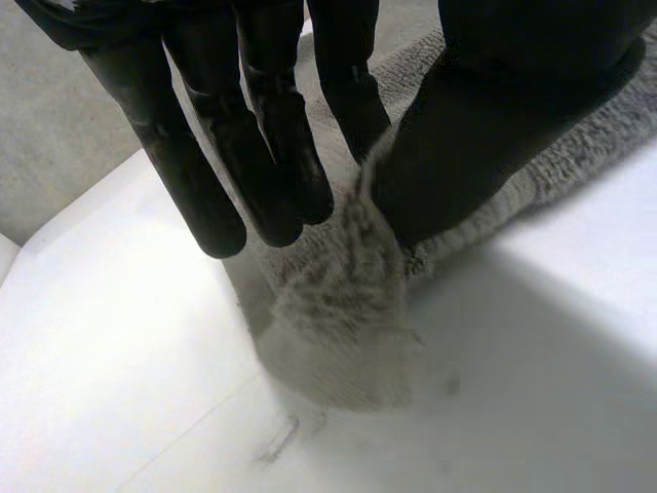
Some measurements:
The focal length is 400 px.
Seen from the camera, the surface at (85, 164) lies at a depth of 570 millimetres.
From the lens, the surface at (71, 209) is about 547 millimetres away.
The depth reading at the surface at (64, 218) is 529 millimetres.
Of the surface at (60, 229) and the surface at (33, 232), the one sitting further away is the surface at (33, 232).
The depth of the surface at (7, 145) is 524 millimetres.
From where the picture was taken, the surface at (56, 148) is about 548 millimetres away.
